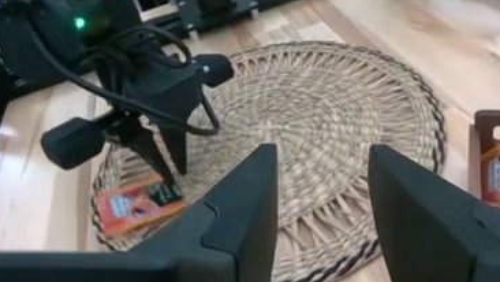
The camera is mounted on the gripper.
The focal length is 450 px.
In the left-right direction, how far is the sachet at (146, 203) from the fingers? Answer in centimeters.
left by 14.2 cm
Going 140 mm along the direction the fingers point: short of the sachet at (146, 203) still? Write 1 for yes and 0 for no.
1
